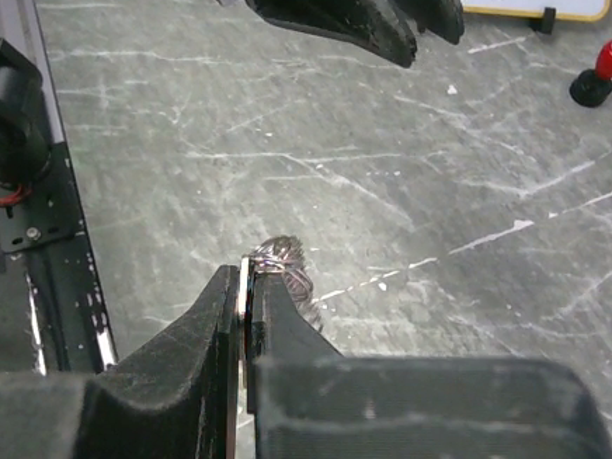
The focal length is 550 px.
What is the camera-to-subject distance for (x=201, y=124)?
603 millimetres

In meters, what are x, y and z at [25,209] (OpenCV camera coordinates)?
(-0.280, -0.020, 0.535)

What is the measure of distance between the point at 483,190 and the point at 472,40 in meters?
0.211

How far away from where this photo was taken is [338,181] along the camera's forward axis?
0.584 meters

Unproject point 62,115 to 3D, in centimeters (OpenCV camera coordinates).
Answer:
(-27.2, -12.7, 59.6)

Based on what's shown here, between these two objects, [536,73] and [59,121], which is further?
[536,73]

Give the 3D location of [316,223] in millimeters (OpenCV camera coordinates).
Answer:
(10, -6, 562)

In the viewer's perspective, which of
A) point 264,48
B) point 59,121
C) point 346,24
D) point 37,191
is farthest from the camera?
point 264,48

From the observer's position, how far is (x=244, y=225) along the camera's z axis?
55.6 cm

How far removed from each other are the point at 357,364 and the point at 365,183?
0.552m

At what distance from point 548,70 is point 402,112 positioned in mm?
194

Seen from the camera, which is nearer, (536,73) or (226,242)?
(226,242)

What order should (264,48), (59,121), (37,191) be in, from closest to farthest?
(37,191) → (59,121) → (264,48)

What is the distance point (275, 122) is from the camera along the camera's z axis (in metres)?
0.610

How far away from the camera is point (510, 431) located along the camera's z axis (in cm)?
3.7

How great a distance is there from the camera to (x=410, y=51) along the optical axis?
18.1 centimetres

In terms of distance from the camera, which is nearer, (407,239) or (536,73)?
(407,239)

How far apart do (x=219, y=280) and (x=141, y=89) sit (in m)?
0.541

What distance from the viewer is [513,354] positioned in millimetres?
521

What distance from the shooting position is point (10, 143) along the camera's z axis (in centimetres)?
46.7

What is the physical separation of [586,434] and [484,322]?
0.521 m

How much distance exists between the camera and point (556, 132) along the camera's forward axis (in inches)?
24.78

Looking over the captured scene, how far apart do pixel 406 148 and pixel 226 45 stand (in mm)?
248
